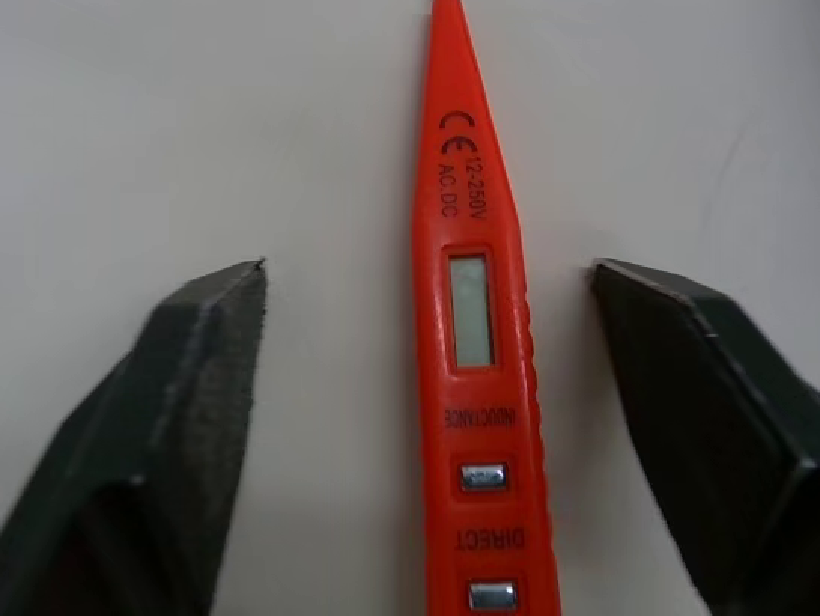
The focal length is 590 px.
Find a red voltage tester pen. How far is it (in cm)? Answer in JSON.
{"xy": [473, 347], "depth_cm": 9.1}
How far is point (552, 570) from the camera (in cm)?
8.2
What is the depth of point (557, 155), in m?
0.105
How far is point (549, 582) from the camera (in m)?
0.081
